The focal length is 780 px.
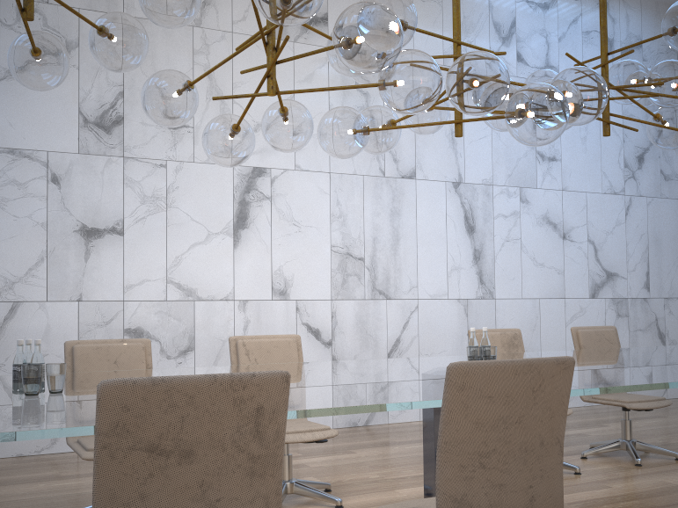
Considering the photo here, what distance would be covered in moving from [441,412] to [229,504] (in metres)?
0.69

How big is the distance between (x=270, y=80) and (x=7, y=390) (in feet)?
5.81

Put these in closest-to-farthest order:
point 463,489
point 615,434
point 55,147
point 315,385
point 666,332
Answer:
point 463,489 < point 315,385 < point 55,147 < point 615,434 < point 666,332

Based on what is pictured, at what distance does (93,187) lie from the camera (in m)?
6.64

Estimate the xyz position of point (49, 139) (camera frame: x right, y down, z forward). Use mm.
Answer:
(-2412, -956, 6506)

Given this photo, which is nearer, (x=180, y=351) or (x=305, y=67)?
(x=180, y=351)

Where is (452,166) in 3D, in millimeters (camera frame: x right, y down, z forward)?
(1211, -933, 8370)

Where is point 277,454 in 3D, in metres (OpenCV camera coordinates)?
(-0.16, 0.54, 2.06)

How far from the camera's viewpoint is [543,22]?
9.09m

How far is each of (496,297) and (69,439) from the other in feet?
17.5

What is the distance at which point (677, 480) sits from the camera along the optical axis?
5128mm

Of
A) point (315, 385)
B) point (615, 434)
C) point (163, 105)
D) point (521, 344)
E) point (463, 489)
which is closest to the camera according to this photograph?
point (463, 489)

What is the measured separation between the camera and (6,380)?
3694 mm

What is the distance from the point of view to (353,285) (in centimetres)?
772

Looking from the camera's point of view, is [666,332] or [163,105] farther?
[666,332]

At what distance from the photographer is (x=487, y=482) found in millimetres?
2373

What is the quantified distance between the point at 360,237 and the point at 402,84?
14.7 feet

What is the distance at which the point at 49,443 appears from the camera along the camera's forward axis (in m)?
6.33

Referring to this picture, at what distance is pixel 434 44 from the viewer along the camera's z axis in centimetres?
838

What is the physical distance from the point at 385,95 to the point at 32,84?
1682mm

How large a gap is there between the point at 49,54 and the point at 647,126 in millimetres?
3528

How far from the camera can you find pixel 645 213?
31.7ft

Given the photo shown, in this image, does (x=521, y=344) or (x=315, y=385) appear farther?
(x=521, y=344)
